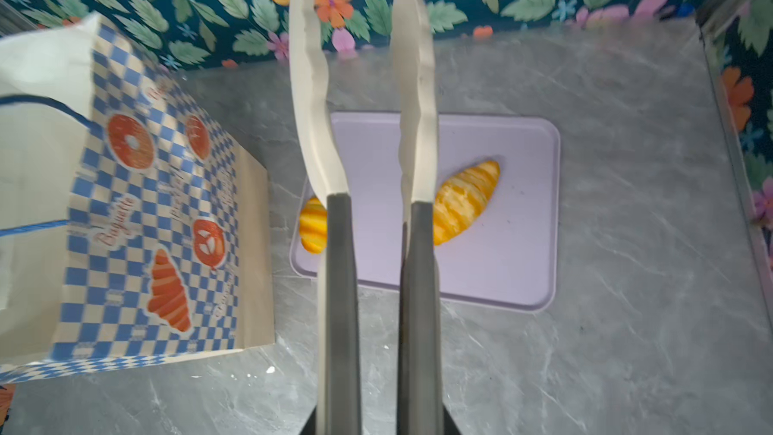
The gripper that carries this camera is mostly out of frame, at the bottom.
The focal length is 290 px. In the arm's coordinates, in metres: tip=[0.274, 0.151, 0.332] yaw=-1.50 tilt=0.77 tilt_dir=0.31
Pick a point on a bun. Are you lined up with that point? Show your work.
Bun: at (312, 226)
Going straight down, the gripper lands at: (374, 413)
Gap right in the picture ≈ -0.153 m
Gap up in the picture ≈ 0.166 m
Picture right, in the arm's axes = (cos(yaw), sin(yaw)) = (cos(-1.50), sin(-1.50)) = (0.071, -0.997)
Picture up, in the arm's axes = (-sin(yaw), cos(yaw)) = (0.997, 0.071)
Move = gap right × picture right + gap up × picture up = -0.153 × (0.071, -0.997) + 0.166 × (0.997, 0.071) = (0.155, 0.164) m
Target = tip + move = (0.274, 0.151) + (0.155, 0.164) = (0.429, 0.315) m
Distance to move = √(0.155² + 0.164²) = 0.226 m
Lined up (within 0.02 m)? 0.226 ≥ 0.02, so no
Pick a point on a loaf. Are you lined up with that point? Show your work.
Loaf: at (467, 201)
Going straight down, the gripper lands at: (374, 413)
Gap right in the picture ≈ 0.065 m
Gap up in the picture ≈ 0.183 m
Picture right, in the arm's axes = (cos(yaw), sin(yaw)) = (cos(-1.50), sin(-1.50)) = (0.071, -0.997)
Picture up, in the arm's axes = (-sin(yaw), cos(yaw)) = (0.997, 0.071)
Move = gap right × picture right + gap up × picture up = 0.065 × (0.071, -0.997) + 0.183 × (0.997, 0.071) = (0.187, -0.052) m
Target = tip + move = (0.274, 0.151) + (0.187, -0.052) = (0.461, 0.099) m
Distance to move = √(0.187² + (-0.052)²) = 0.194 m
Lined up (within 0.02 m)? 0.194 ≥ 0.02, so no
